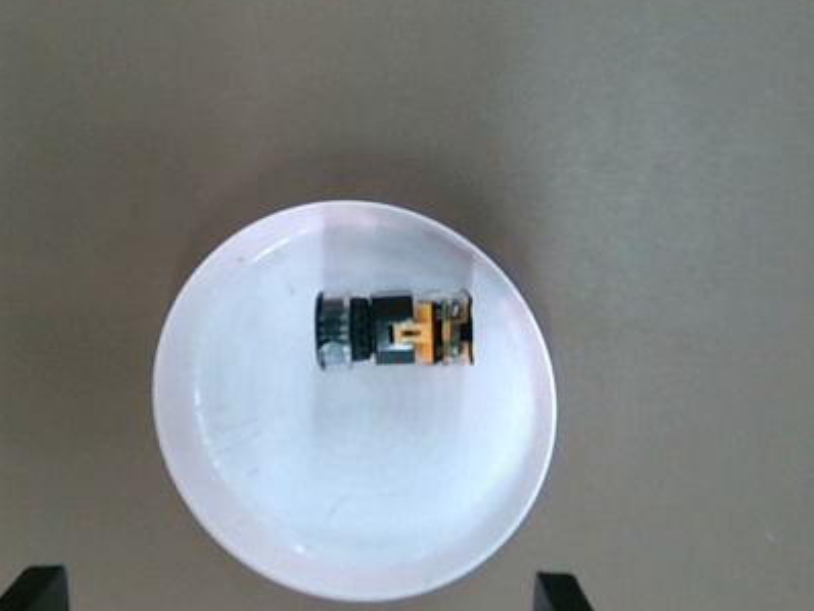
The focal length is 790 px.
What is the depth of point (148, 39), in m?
0.372
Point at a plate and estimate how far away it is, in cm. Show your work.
Location: (363, 483)
Endpoints: (154, 401), (555, 401)
Span in pixels = 555 − 154 = 401 px
Physical span ≈ 18.5 cm
Distance = focal length × physical span / span in pixels = 790 × 18.5 / 401 = 36.4 cm
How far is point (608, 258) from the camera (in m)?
0.349
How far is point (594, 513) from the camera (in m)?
0.364
